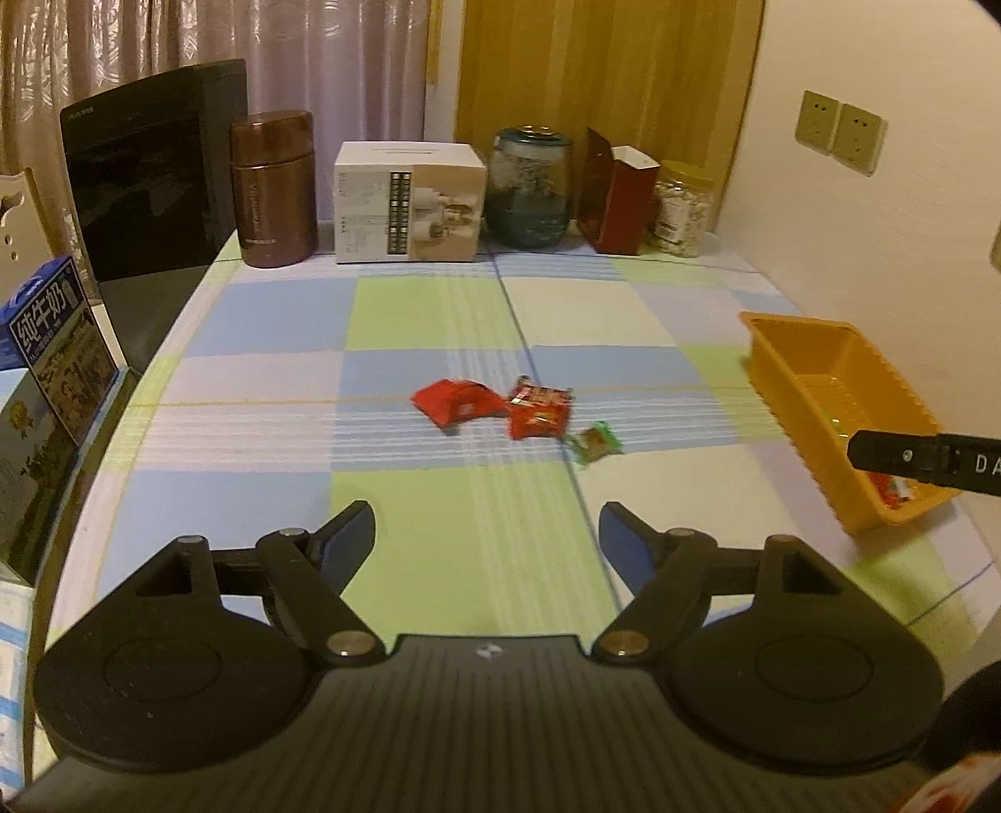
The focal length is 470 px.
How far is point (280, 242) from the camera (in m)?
0.54
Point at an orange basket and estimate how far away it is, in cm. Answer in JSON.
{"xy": [825, 382], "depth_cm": 46.8}
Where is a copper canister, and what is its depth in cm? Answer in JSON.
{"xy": [273, 162], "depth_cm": 47.0}
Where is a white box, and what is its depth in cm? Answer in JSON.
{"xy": [405, 199], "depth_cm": 52.5}
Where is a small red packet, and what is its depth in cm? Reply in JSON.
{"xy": [446, 402], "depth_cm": 36.6}
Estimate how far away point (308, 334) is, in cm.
45.0
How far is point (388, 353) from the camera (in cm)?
44.1
